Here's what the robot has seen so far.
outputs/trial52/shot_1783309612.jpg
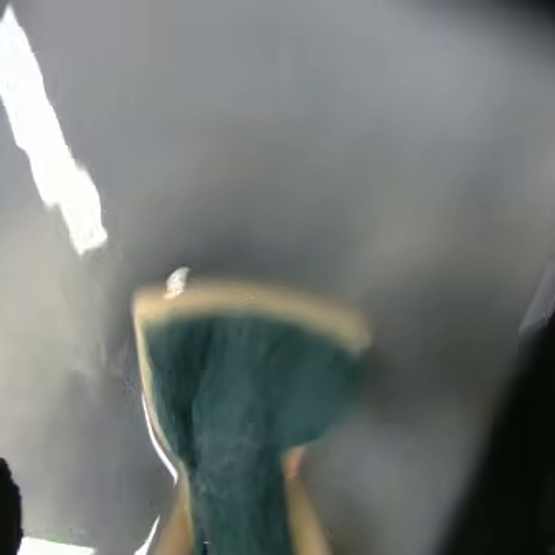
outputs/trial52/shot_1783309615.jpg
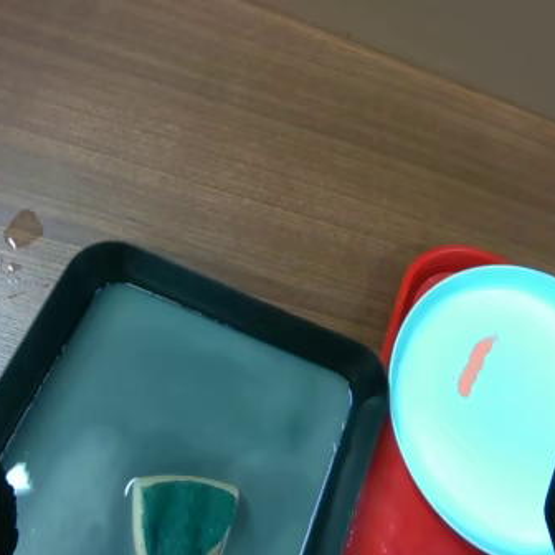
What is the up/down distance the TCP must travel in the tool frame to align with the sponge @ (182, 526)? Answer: 14.5 centimeters down.
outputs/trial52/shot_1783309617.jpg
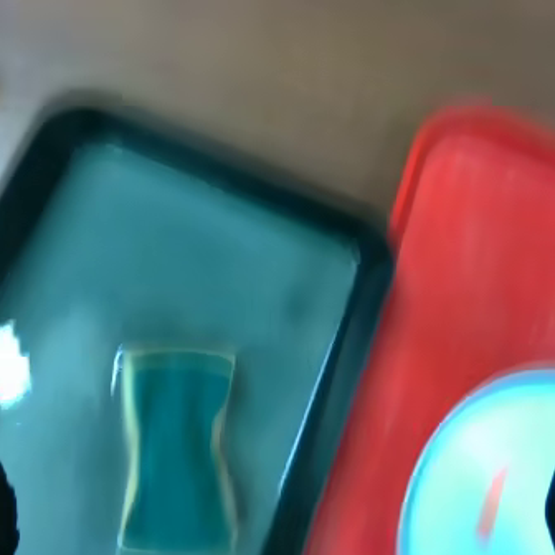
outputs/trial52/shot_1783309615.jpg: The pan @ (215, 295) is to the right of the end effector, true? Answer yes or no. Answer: No.
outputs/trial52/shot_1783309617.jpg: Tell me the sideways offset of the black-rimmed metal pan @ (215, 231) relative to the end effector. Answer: 3.6 centimeters to the left.
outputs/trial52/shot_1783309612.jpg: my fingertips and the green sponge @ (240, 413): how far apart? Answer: Roughly 1.9 centimeters.
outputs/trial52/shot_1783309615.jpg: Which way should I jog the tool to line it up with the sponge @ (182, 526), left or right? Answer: Left.
